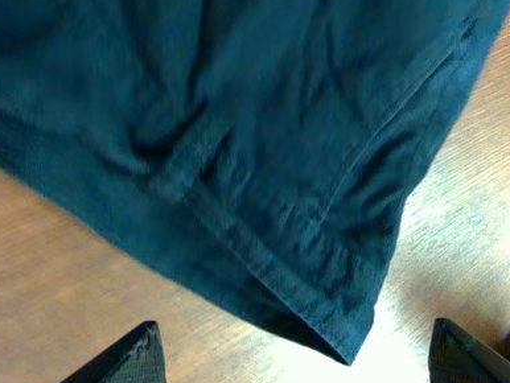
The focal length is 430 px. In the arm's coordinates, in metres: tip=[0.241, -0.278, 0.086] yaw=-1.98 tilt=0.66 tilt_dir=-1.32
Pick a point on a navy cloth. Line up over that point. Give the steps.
Navy cloth: pixel (217, 95)
Spot straight below the gripper: (178, 258)
Gap right in the image ≈ 0.011 m
Gap up in the image ≈ 0.065 m
Image right, in the arm's axes = (cos(yaw), sin(yaw)) = (cos(-1.98), sin(-1.98)) = (-0.398, -0.917)
Image up, in the arm's axes = (-sin(yaw), cos(yaw)) = (0.917, -0.398)
Move = gap right × image right + gap up × image up = 0.011 × (-0.398, -0.917) + 0.065 × (0.917, -0.398) = (0.055, -0.036) m
New position = tip + move = (0.241, -0.278) + (0.055, -0.036) = (0.296, -0.314) m
Length of the move = √(0.055² + (-0.036)²) = 0.066 m
Already lined up (within 0.02 m)? 0.066 ≥ 0.02, so no
